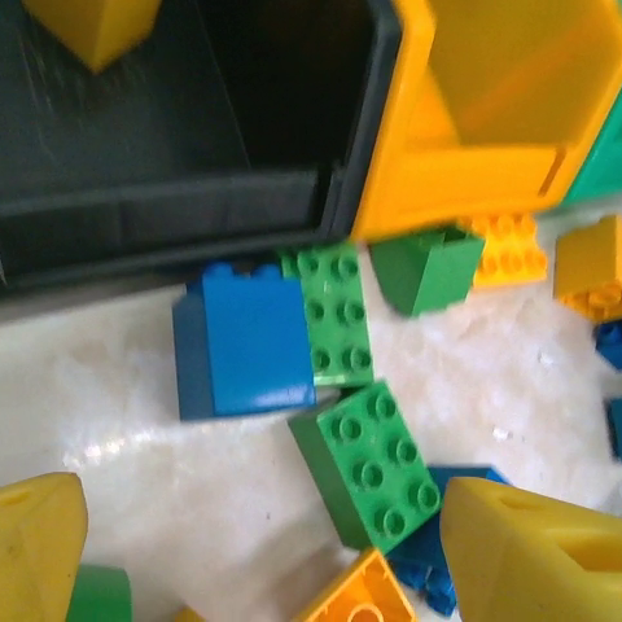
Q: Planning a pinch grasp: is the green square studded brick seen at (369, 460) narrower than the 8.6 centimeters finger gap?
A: yes
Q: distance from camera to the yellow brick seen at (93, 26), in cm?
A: 16 centimeters
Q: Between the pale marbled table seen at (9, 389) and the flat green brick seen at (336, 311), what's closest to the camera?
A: the pale marbled table
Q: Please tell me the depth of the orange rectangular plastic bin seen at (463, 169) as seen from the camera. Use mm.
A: 182 millimeters
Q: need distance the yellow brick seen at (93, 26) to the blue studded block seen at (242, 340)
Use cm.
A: 11 centimeters
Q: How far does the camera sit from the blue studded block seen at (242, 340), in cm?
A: 14 centimeters
